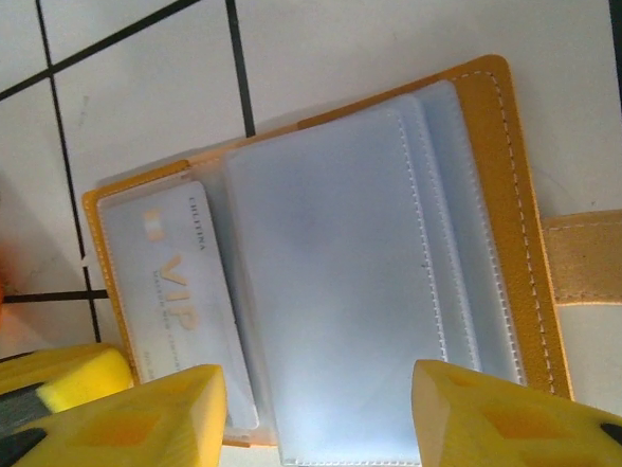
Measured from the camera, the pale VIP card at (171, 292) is 15.0 cm away.
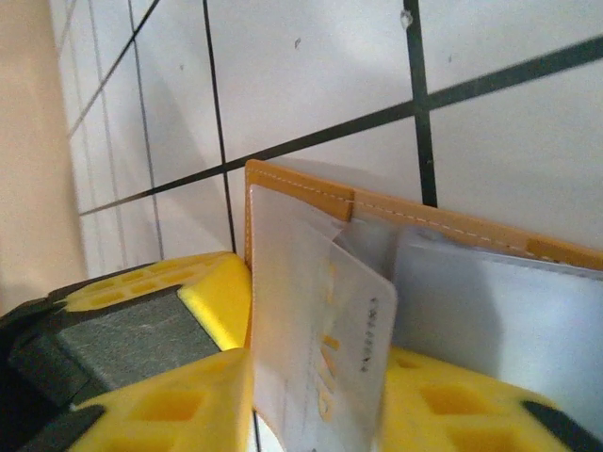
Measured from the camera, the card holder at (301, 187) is 12.1 cm away.
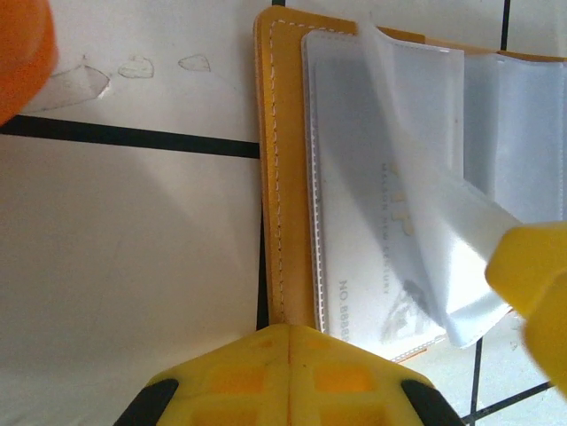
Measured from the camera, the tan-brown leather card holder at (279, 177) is 8.7 cm away.
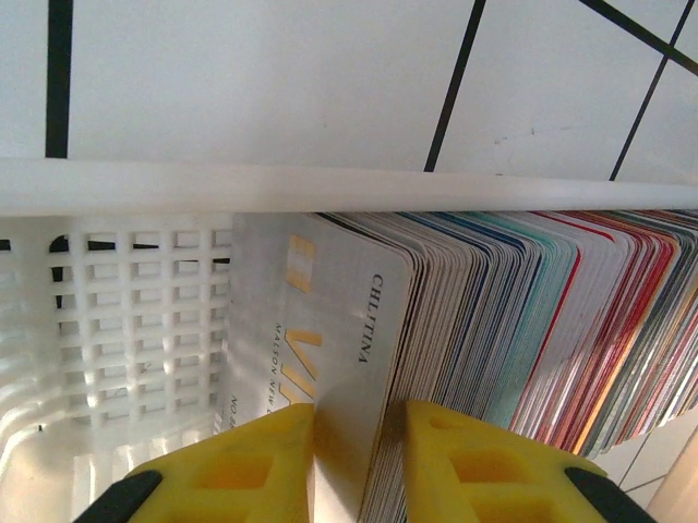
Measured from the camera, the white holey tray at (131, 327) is 11.4 cm away.
